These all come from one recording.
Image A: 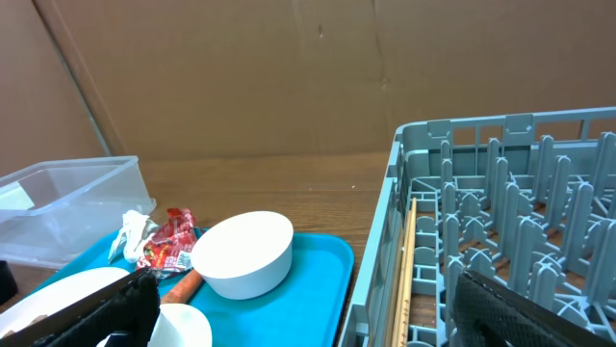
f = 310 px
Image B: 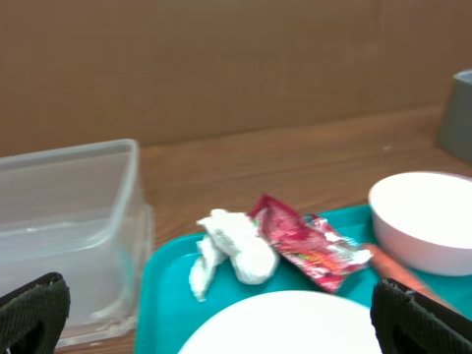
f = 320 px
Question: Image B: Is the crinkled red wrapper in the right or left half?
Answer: right

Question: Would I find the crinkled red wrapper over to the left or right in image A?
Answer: left

